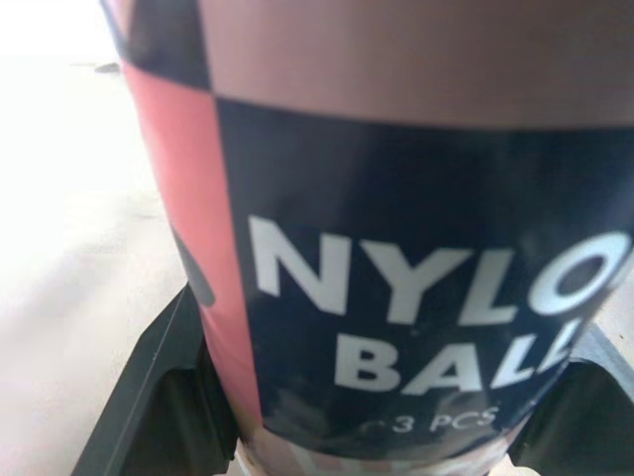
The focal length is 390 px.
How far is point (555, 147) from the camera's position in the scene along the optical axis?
0.111 ft

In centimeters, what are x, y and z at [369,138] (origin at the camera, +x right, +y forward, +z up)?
(0.5, 3.5, 0.9)

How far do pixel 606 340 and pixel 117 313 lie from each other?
0.406 ft

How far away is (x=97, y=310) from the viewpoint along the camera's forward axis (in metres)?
0.121

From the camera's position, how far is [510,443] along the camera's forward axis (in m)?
0.065

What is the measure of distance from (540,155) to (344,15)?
0.068 feet

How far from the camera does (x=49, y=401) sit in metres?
0.097

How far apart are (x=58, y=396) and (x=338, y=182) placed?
0.102 metres

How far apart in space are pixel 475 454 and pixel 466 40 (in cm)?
6.0

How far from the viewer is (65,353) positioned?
109 mm

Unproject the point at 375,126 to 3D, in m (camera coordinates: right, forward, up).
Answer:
(0.005, 0.034, 0.010)

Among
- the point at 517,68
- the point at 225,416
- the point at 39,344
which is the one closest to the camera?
the point at 517,68

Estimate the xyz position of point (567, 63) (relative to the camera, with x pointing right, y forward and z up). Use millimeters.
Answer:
(20, 31, 14)

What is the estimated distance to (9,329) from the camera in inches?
4.52

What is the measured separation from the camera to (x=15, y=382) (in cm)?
10.1

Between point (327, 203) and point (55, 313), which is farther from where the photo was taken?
point (55, 313)

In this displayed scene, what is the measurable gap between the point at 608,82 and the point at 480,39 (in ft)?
0.040

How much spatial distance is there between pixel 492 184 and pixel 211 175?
0.094 feet

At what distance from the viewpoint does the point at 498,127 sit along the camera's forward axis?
0.033 metres

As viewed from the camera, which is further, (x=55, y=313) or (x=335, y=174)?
(x=55, y=313)

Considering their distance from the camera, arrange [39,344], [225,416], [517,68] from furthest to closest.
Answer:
[39,344], [225,416], [517,68]

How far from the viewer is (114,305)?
123 millimetres

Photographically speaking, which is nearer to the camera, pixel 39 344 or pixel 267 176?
pixel 267 176
